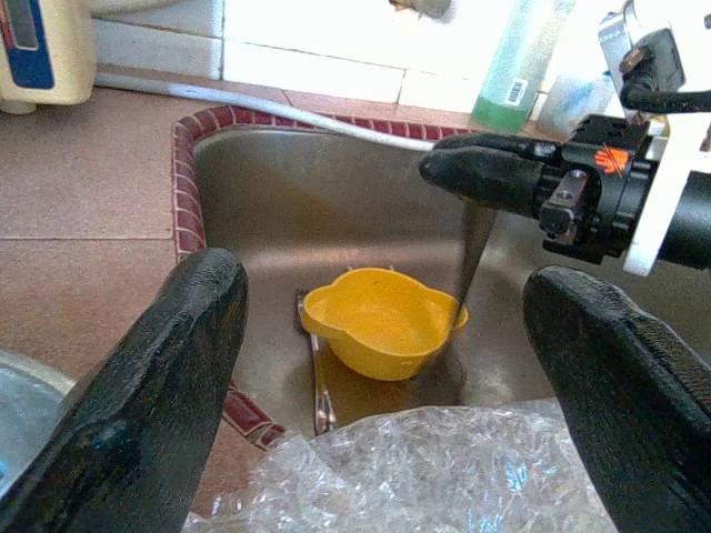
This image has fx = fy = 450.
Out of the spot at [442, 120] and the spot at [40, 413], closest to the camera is the spot at [40, 413].
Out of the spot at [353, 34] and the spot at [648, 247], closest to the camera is the spot at [648, 247].
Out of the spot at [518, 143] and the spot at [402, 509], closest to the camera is the spot at [402, 509].
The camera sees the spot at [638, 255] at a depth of 6.8 inches.
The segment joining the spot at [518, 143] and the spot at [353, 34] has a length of 12.5 inches.
